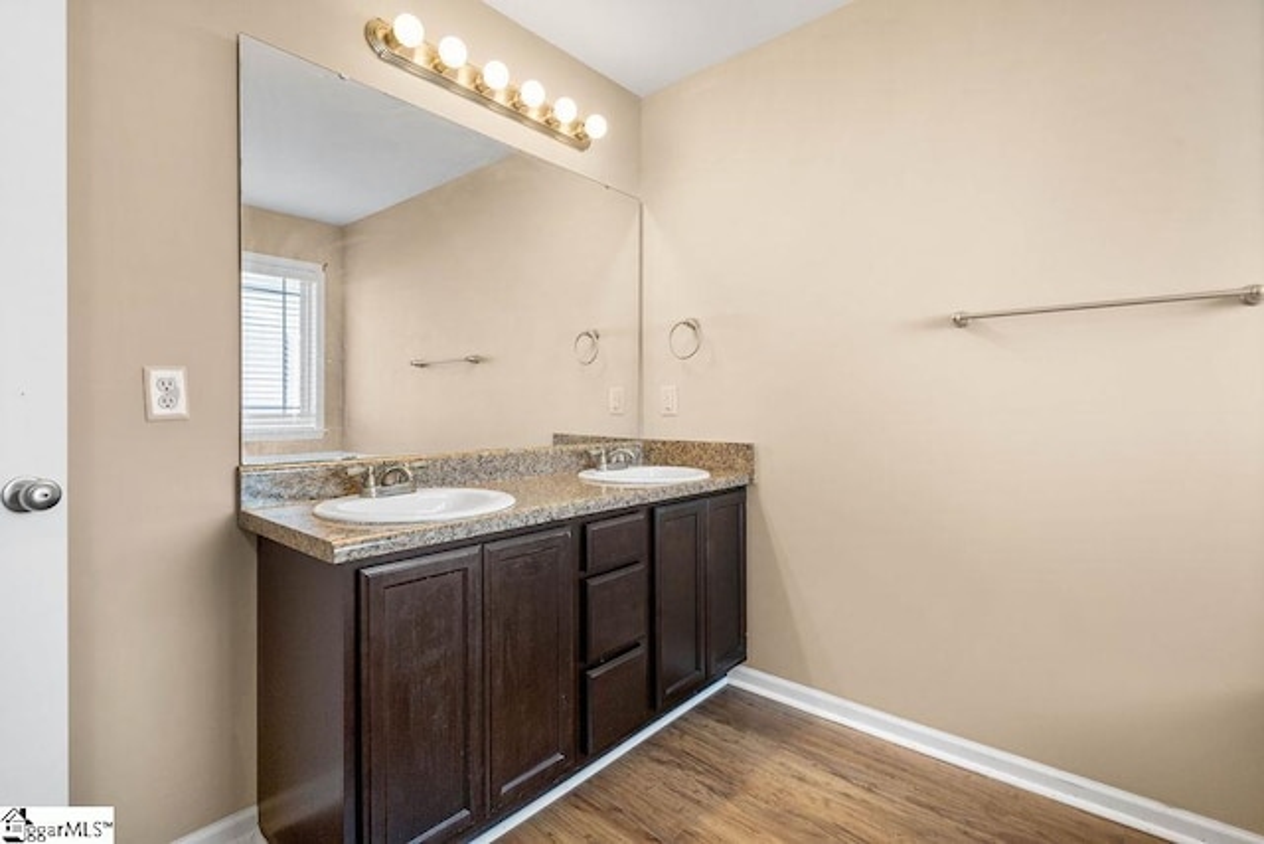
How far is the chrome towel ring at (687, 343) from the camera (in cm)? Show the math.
Edges: (685, 318), (685, 360)
Physical span ≈ 17.2 cm
Span in the image = 360 − 318 = 42 px
Focal length ≈ 600 px
Depth = focal length × physical span / span in the image = 600 × 17.2 / 42 = 245.7 cm
